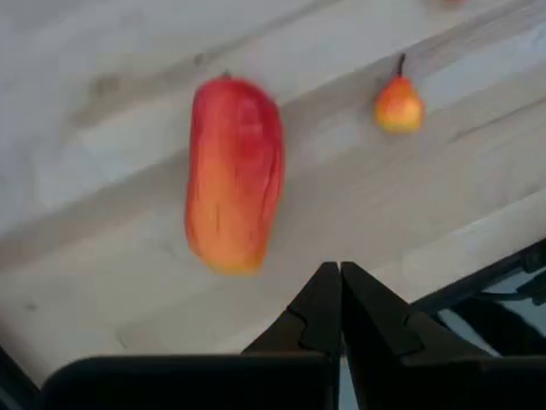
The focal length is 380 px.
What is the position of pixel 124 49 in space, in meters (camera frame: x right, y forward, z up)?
(-0.088, 0.230, 0.093)

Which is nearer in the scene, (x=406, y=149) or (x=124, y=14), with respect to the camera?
(x=124, y=14)

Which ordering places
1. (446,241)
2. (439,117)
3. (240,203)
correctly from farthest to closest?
(446,241) → (439,117) → (240,203)

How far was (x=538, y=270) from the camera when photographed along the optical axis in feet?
0.939

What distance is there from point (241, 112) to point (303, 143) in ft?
0.215

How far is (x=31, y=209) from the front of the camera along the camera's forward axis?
0.844 ft

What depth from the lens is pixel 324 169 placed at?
260mm

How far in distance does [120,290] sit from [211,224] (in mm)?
113

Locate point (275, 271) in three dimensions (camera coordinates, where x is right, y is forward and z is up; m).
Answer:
(0.002, 0.282, -0.050)

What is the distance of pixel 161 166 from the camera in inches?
9.97

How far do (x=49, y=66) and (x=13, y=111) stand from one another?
0.118 ft

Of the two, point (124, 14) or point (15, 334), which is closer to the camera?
point (124, 14)

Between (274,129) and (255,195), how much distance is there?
38 mm

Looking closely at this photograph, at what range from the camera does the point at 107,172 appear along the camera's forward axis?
25.2 centimetres

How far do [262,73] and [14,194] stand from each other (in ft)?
0.585

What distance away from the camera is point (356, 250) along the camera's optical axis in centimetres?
28.1

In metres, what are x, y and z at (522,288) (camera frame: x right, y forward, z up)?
(0.204, 0.288, -0.068)

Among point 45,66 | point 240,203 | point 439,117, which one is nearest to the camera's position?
point 240,203

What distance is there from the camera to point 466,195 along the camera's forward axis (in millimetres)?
272

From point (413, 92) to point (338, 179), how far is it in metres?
0.075

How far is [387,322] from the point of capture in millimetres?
68

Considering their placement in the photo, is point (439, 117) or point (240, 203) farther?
point (439, 117)

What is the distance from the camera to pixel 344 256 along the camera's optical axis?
0.282 metres
